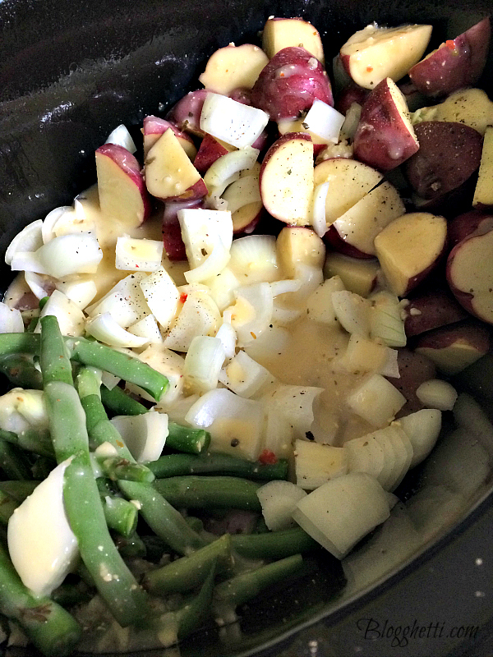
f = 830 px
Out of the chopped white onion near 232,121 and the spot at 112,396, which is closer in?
The spot at 112,396.
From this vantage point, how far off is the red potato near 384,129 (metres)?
Around 0.353 meters.
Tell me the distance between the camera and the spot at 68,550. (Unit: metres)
Around 0.268 meters.
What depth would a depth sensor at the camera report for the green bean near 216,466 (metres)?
Around 0.315 meters.
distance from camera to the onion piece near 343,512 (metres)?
Around 0.291 meters.
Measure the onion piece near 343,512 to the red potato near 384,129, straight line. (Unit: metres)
Around 0.163 meters.
